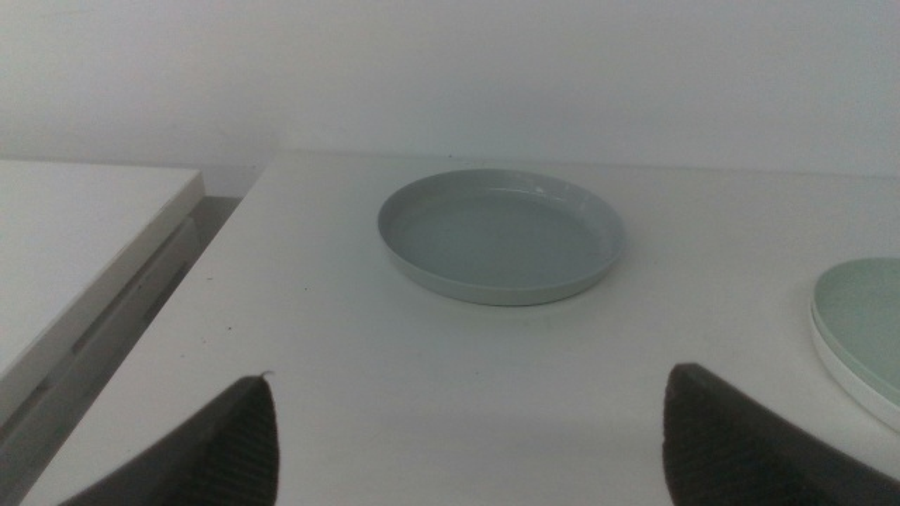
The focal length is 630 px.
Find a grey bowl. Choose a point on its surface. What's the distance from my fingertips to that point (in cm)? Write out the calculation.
Where the fingertips would meet: pixel (476, 409), depth ≈ 11.9 cm
Grey bowl: pixel (504, 238), depth ≈ 48.3 cm
Forward = object depth - fingertip depth = 48.3 - 11.9 = 36.4 cm
Right of the fingertips ≈ 3.2 cm
Down from the fingertips ≈ -4.2 cm
Total distance = √(forward² + right² + down²) = √(36.4² + 3.2² + (-4.2)²) = 36.8 cm
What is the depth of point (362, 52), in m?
0.570
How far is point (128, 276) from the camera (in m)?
0.458
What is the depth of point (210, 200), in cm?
64.5
